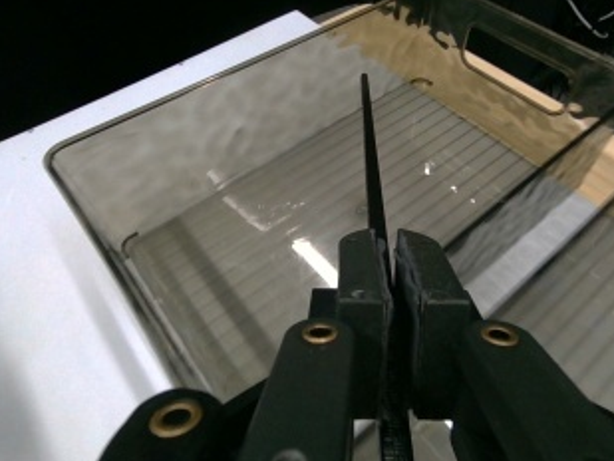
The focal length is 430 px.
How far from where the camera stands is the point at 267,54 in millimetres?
249

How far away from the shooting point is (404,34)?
301 mm

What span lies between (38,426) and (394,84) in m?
0.305

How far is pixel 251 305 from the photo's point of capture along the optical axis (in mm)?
238

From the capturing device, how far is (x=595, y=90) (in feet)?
0.757

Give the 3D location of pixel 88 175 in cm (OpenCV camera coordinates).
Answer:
(-10.8, -2.7, 22.3)

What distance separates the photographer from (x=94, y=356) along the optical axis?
23.0 cm

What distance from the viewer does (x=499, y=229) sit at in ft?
0.638

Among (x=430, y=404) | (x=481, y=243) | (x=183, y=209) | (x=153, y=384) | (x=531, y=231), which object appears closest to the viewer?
(x=430, y=404)

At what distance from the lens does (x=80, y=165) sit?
0.217 meters

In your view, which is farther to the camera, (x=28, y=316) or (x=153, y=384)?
(x=28, y=316)

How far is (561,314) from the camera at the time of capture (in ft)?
0.710

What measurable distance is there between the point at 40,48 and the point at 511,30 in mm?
434

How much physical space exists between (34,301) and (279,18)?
30.6cm

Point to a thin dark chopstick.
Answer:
(372, 173)

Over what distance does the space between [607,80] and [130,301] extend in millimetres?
257

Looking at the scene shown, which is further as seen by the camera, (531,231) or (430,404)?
(531,231)

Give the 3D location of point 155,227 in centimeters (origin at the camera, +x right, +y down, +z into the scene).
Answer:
(-9.2, -0.2, 27.3)
